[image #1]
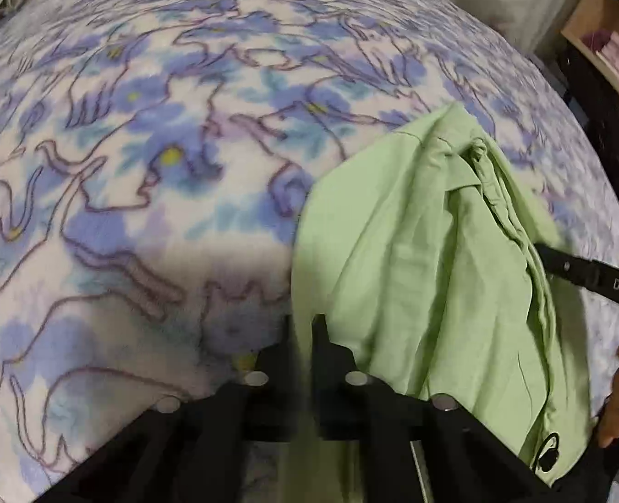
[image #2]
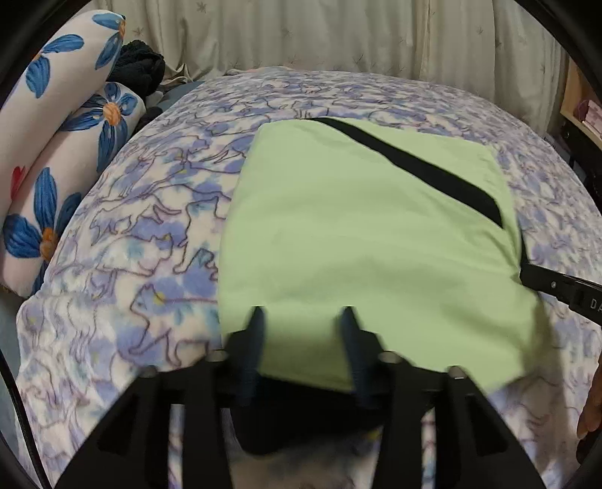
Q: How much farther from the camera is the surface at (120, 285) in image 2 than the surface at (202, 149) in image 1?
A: 2.2 inches
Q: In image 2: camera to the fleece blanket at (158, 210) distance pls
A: 9.4 inches
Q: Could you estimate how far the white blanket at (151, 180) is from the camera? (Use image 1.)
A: 4.5 inches
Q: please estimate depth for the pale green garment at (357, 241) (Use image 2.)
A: 5.9 inches
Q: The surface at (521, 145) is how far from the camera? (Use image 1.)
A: 8.5 inches
